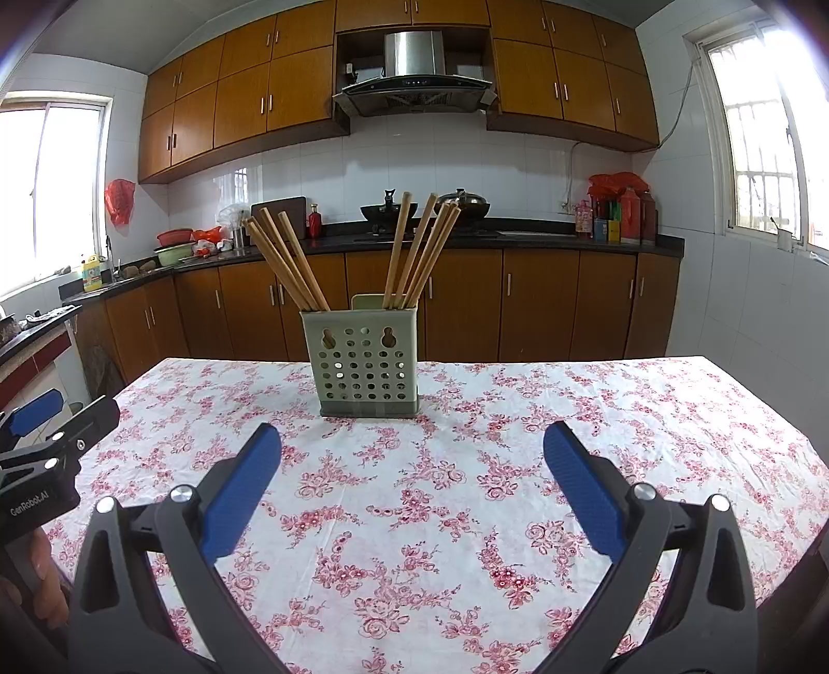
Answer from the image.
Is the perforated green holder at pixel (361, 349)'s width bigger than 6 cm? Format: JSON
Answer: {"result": true}
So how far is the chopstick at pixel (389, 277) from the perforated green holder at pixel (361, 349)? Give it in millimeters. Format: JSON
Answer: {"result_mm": 93}
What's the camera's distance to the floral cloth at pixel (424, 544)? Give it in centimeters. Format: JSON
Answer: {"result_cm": 21.7}
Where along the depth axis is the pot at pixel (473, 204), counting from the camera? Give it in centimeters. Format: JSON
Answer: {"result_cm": 151.3}
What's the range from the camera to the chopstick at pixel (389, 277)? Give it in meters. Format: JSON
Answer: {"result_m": 0.309}
